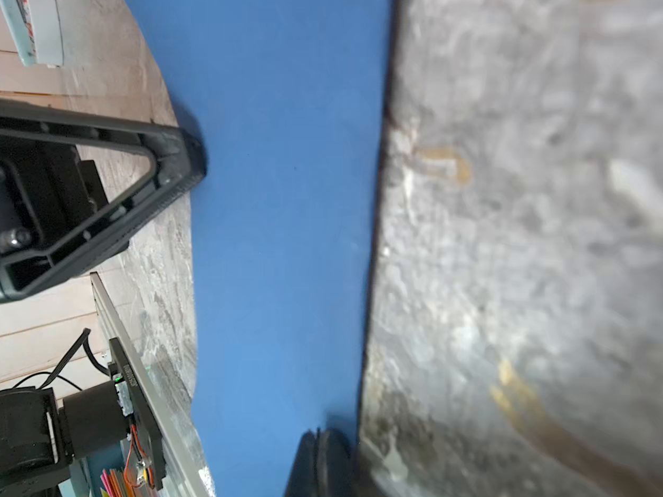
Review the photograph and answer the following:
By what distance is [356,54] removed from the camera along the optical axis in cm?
6.2

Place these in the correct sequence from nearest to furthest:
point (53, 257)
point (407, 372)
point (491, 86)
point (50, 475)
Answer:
point (491, 86) < point (407, 372) < point (53, 257) < point (50, 475)

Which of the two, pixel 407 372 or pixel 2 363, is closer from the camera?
pixel 407 372

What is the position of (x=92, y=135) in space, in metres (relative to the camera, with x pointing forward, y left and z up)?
(0.117, 0.080, 0.035)

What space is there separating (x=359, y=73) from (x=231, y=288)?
8.4 centimetres

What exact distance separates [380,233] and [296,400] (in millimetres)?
60

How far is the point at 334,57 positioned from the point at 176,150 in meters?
0.07

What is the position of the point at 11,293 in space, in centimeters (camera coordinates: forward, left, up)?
(12.1, 11.2, -1.5)

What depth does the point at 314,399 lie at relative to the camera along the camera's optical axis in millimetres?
96

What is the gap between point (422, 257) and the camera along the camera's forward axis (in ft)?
0.21

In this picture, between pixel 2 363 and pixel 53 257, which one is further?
pixel 2 363

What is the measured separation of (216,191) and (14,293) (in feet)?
0.26

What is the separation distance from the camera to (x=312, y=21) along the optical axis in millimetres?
67

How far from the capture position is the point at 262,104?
3.30 inches

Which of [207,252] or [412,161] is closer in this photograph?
[412,161]

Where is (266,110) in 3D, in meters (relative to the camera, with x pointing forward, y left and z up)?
(0.084, 0.015, 0.030)

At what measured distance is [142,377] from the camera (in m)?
0.34

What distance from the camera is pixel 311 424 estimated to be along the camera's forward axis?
0.325 feet

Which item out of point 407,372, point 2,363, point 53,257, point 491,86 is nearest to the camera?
point 491,86

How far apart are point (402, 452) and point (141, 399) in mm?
341

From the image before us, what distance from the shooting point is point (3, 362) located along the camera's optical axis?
0.56 meters

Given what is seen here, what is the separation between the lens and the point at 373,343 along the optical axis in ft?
0.25
